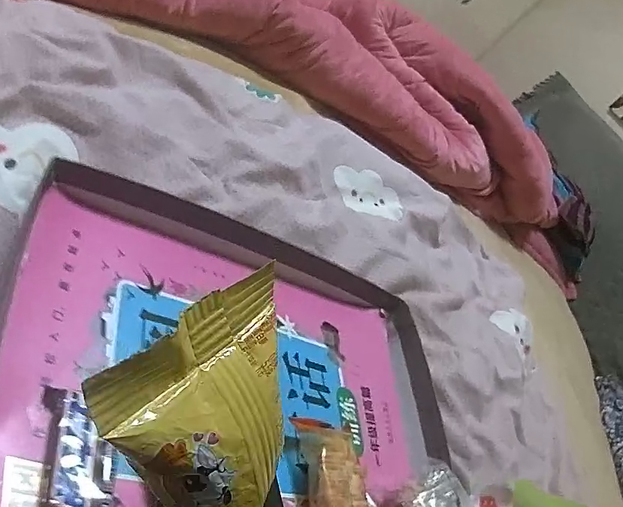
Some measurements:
Taking 140 centimetres as the threshold, is the spot at pixel 185,19 beyond it from the camera?
a) Yes
b) No
-> b
Is the gap between the camera and the spot at pixel 41,362 smaller than 8.7 centimetres?
a) No
b) Yes
-> a
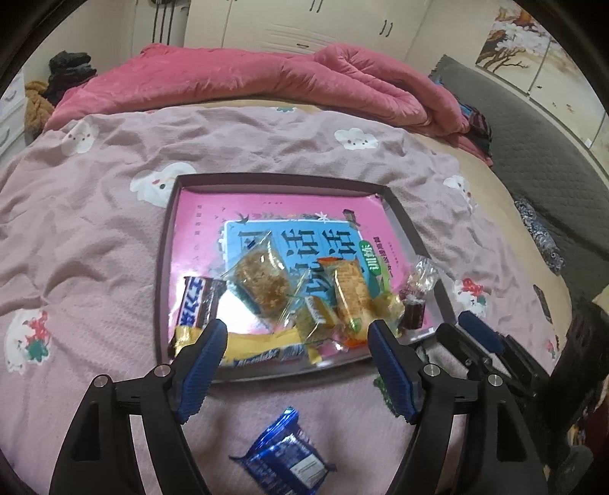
Taking 10 centimetres as the threshold, is the spot at pixel 382,434 beyond it from the camera?
a) Yes
b) No
-> a
Is the gap between the camera and the spot at pixel 361,378 smaller than 10 centimetres?
a) Yes
b) No
-> b
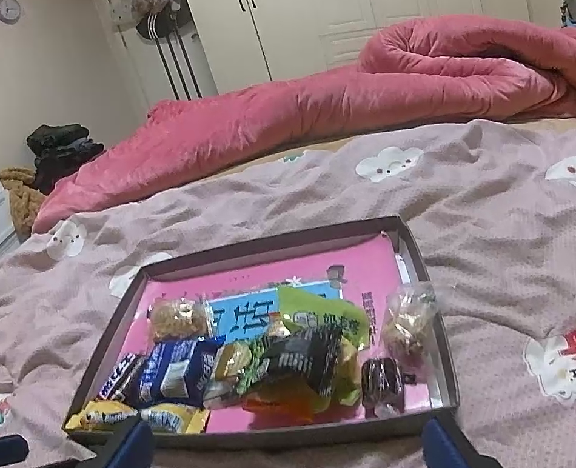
Taking 26 centimetres as the threshold, is the spot at pixel 19,317 beyond it from the camera?
a) Yes
b) No
-> a
Is the gap between the camera and the spot at pixel 227,41 smaller than 100 centimetres?
a) No
b) Yes
-> a
